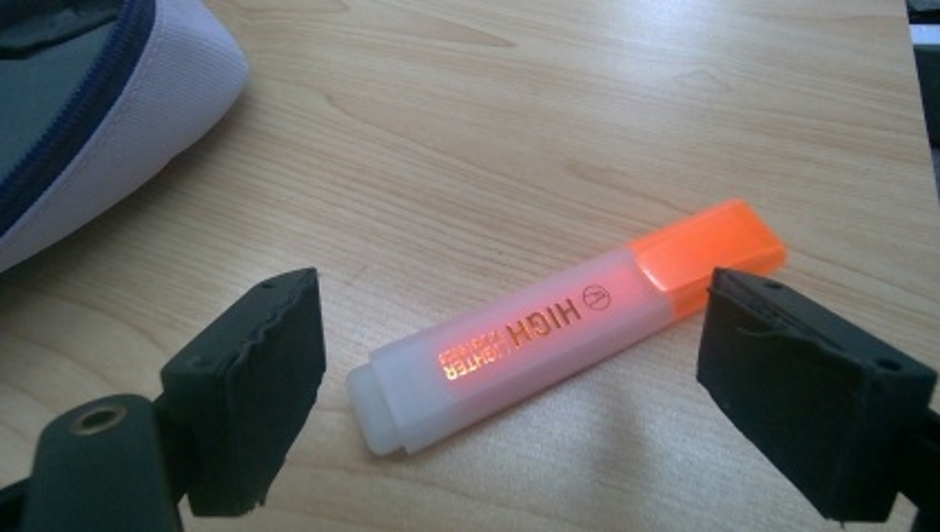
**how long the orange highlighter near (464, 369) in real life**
Looks like 120 mm.

